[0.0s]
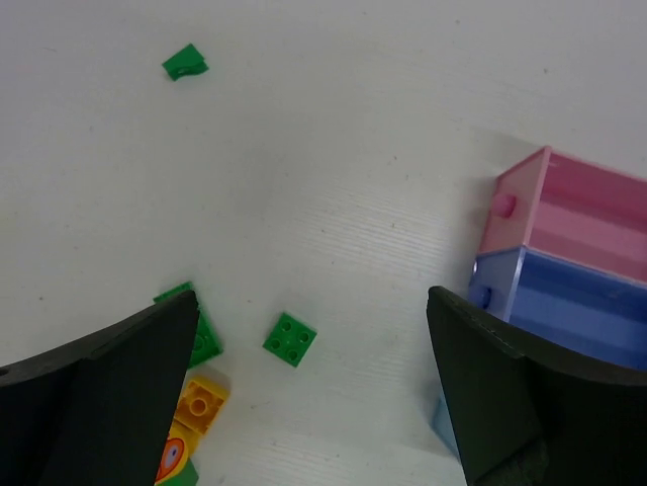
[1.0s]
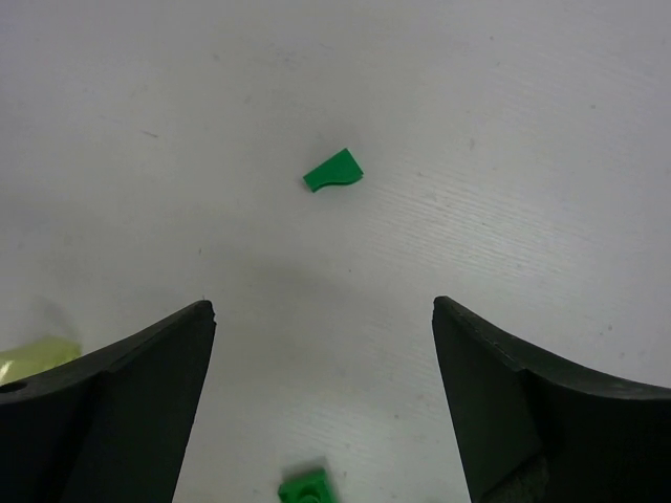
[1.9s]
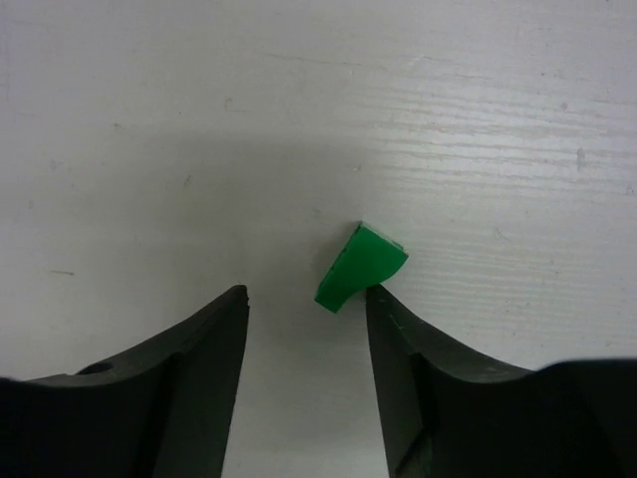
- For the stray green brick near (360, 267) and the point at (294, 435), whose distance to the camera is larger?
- the point at (294, 435)
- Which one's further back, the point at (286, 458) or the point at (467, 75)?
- the point at (286, 458)
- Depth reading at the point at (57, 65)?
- about 5.8 inches
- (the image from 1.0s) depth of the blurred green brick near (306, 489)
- about 10.2 inches
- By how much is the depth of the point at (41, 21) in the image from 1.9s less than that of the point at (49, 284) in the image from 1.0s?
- 4.9 inches
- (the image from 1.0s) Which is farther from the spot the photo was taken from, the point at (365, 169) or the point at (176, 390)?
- the point at (365, 169)
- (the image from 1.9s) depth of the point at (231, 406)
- about 4.9 inches
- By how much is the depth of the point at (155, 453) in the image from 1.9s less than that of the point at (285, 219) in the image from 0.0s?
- 10.6 inches
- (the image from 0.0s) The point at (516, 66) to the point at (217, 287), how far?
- about 13.0 inches
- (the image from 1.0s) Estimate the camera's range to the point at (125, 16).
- about 10.4 inches
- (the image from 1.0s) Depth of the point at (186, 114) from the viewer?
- about 10.4 inches
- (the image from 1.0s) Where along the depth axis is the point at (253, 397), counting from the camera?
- about 10.5 inches
